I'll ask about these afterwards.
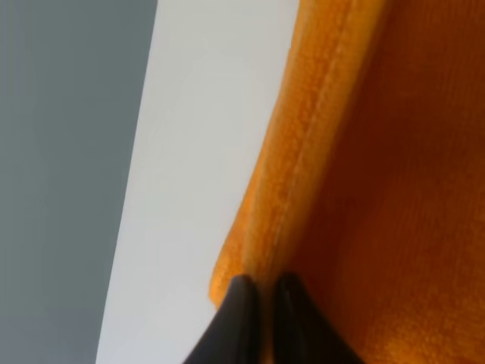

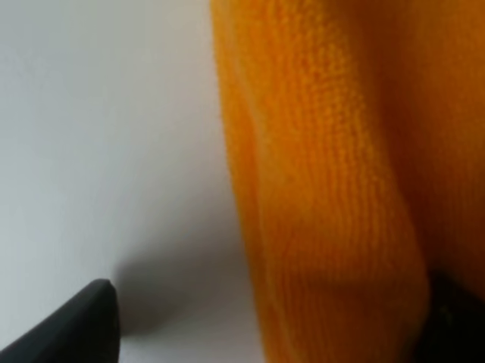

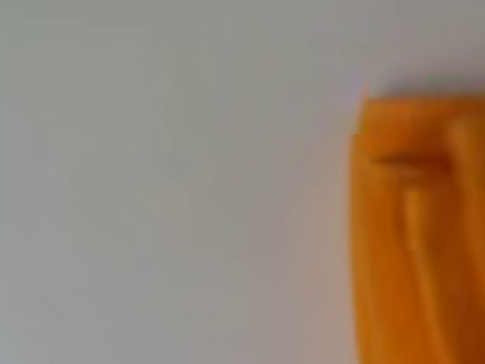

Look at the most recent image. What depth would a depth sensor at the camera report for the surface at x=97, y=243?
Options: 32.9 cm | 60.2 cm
32.9 cm
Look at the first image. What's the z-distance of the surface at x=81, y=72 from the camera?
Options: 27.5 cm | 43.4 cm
27.5 cm
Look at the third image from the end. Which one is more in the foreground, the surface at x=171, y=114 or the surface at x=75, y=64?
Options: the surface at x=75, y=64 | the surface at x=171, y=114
the surface at x=171, y=114
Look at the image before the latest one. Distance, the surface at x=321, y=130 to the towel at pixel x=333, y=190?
1.2 cm
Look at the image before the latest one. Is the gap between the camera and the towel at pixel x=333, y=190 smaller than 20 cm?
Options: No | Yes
Yes
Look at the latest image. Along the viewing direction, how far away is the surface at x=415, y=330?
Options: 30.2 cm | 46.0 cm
30.2 cm
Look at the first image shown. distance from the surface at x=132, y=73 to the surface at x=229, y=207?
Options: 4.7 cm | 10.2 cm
10.2 cm
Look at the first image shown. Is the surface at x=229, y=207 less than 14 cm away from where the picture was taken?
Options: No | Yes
No
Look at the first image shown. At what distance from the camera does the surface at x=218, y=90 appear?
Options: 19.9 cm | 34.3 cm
19.9 cm
